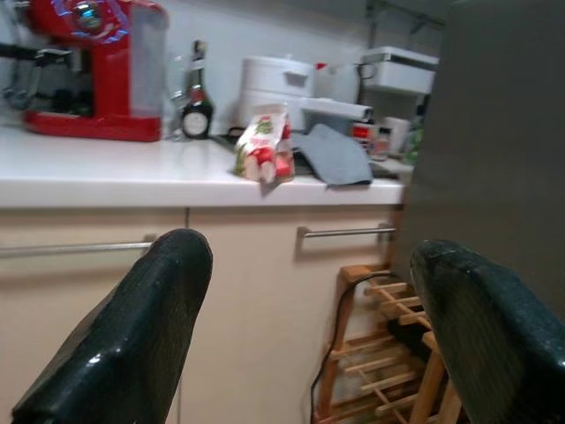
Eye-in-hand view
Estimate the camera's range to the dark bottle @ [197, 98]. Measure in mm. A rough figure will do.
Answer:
From where the picture was taken, the dark bottle @ [197, 98] is about 900 millimeters away.
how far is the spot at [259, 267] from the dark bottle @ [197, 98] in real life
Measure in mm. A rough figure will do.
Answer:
In the real scene, the dark bottle @ [197, 98] and the spot at [259, 267] are separated by 512 millimeters, point to point.
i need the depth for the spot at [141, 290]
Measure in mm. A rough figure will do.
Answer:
The camera sees the spot at [141, 290] at a depth of 66 millimeters.
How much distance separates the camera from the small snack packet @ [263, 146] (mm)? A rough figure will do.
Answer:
Seen from the camera, the small snack packet @ [263, 146] lies at a depth of 535 millimeters.
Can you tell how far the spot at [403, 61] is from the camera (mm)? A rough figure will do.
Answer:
The scene depth at the spot at [403, 61] is 1117 millimeters.
